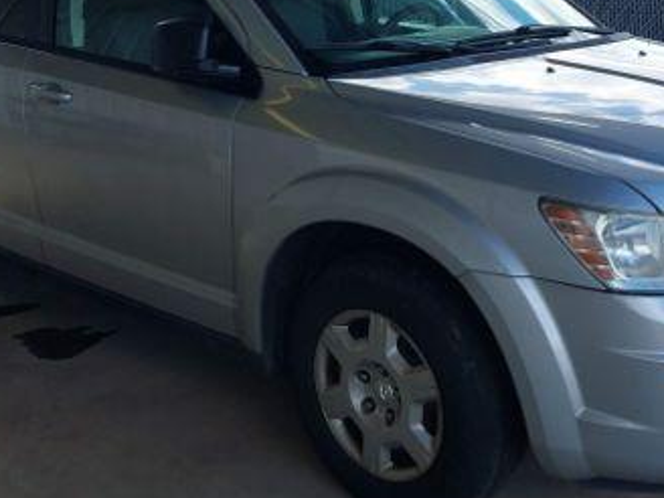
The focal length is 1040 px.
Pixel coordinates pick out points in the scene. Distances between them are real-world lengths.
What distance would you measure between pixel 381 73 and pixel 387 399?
927 mm

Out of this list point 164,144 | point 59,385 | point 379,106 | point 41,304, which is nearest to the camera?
point 379,106

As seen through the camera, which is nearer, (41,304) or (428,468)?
(428,468)

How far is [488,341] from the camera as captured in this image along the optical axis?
261cm

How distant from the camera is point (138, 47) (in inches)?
136

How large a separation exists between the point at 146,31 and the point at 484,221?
1.51 meters

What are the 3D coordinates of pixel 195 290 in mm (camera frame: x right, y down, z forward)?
(-441, 132, 3385)

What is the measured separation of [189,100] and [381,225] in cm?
88

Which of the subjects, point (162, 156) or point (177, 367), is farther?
point (177, 367)

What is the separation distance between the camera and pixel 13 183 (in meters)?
4.04

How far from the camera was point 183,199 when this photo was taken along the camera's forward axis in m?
3.30

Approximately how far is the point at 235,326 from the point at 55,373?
110 cm

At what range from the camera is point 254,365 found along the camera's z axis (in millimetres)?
3318

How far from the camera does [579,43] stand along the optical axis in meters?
3.55

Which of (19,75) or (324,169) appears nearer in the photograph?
(324,169)

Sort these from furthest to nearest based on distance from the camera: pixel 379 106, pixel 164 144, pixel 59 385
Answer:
pixel 59 385 > pixel 164 144 > pixel 379 106

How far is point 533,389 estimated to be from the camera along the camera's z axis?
2.48 meters

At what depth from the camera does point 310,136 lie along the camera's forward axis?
287 centimetres

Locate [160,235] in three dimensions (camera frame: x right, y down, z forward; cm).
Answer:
(-56, -4, 344)

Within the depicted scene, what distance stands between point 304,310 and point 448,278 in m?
0.53

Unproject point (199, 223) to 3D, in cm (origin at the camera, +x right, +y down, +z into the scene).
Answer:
(-42, -8, 327)

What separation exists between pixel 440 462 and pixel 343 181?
2.59ft

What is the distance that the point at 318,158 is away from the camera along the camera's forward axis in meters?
2.86
